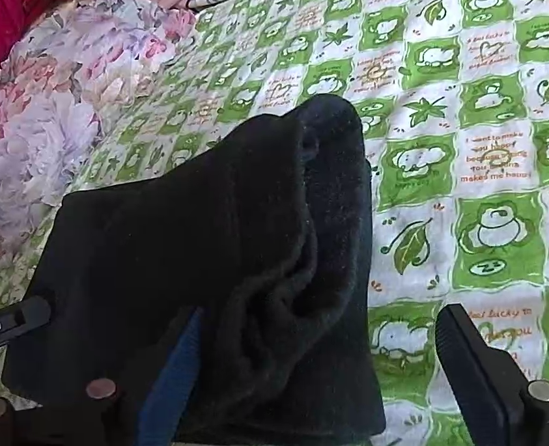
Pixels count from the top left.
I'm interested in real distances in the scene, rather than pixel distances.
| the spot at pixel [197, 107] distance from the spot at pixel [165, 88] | 0.12m |
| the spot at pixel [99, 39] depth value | 0.50m |
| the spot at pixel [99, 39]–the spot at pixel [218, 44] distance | 0.21m |
